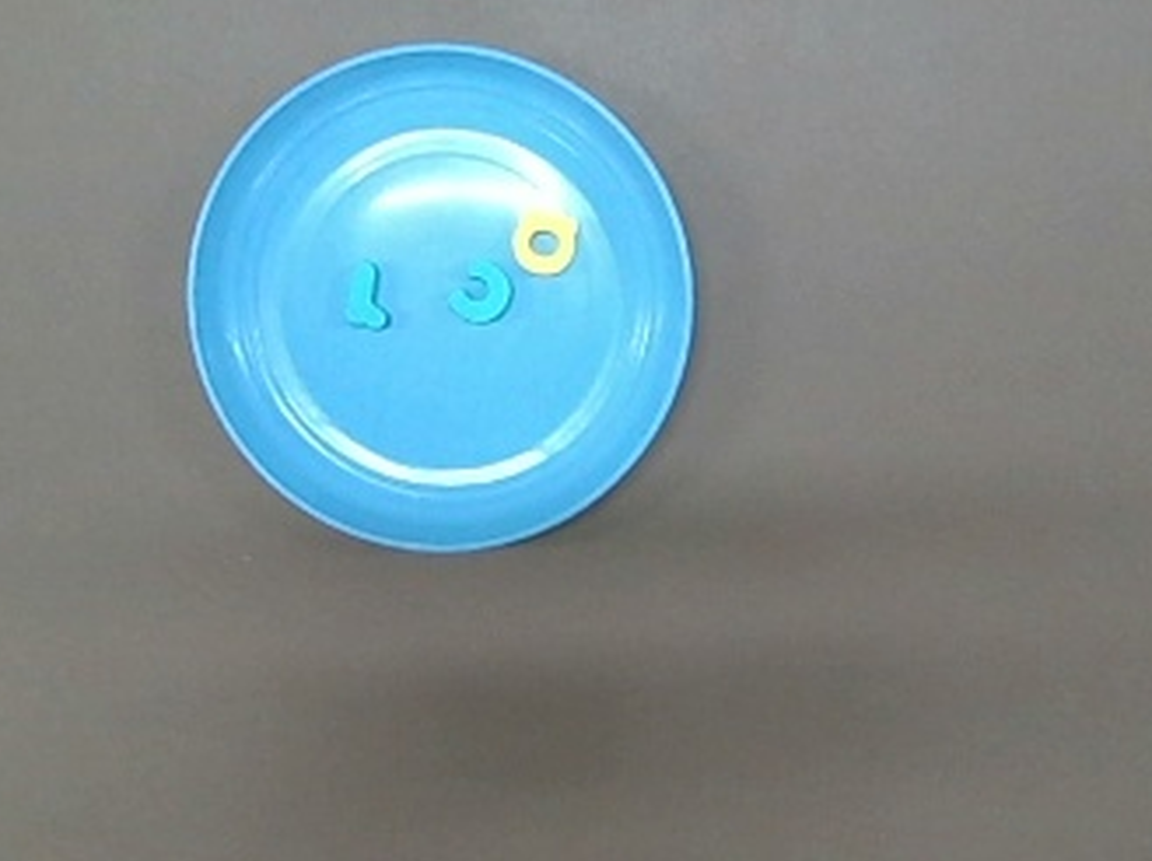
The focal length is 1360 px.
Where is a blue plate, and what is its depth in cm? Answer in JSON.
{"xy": [439, 271], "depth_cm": 54.5}
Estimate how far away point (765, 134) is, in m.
0.540
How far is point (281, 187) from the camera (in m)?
0.538
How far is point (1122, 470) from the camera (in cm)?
55.1
